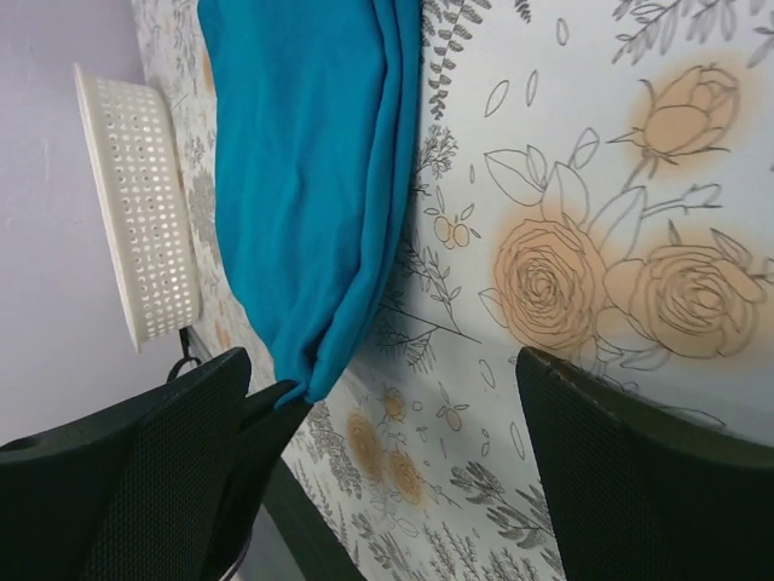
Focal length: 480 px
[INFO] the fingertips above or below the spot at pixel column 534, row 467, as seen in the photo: above
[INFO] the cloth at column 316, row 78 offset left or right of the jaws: 30 millimetres left
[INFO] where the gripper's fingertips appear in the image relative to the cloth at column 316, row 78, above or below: below
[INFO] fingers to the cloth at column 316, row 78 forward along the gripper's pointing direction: 120 millimetres
